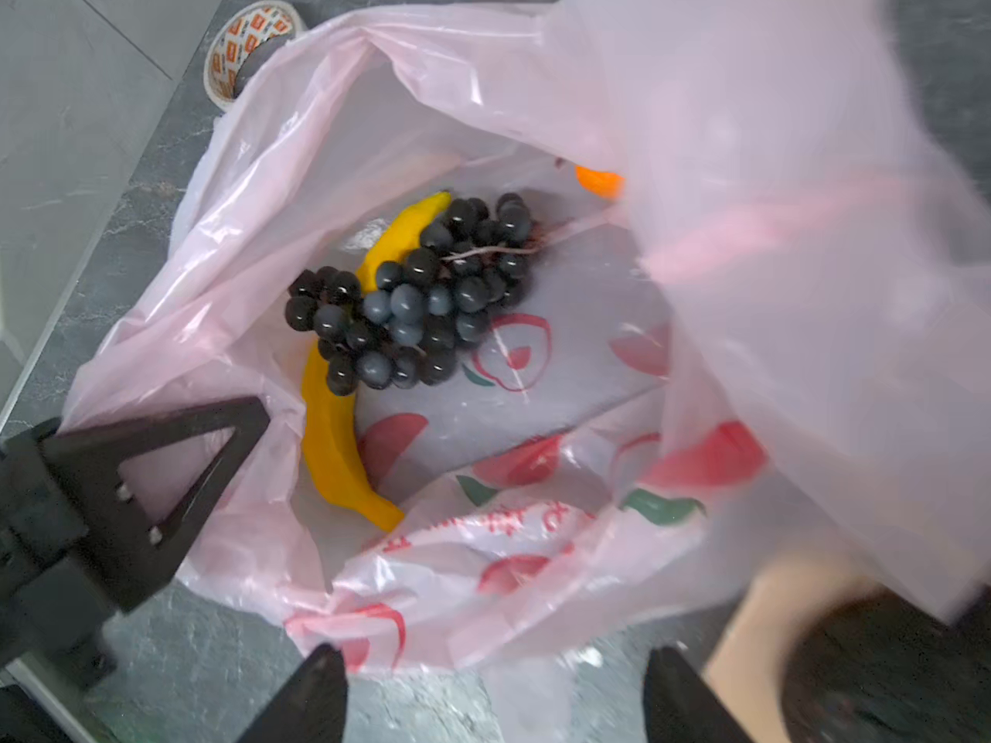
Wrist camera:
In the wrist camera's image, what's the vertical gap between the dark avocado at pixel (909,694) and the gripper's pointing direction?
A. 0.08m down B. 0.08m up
A
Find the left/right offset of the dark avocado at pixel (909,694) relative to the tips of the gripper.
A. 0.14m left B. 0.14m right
B
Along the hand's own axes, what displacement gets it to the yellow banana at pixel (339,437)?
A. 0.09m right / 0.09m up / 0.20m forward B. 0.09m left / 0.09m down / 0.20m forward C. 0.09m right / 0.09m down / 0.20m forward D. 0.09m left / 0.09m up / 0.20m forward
B
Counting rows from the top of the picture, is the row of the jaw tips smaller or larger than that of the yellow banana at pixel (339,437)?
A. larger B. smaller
A
